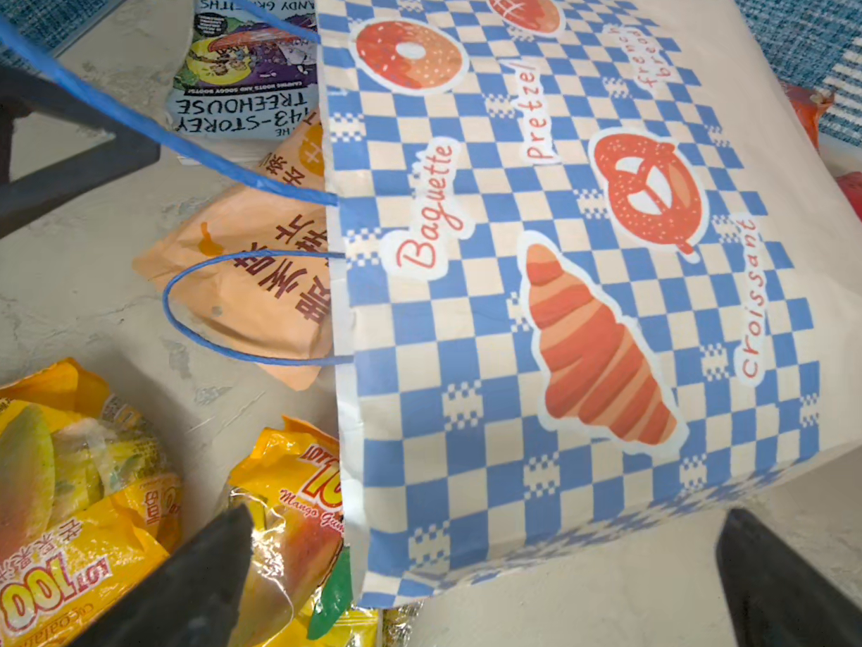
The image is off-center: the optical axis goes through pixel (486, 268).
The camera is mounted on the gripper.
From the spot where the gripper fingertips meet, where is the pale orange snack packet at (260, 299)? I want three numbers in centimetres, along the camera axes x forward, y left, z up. (25.3, 16.3, 3.2)
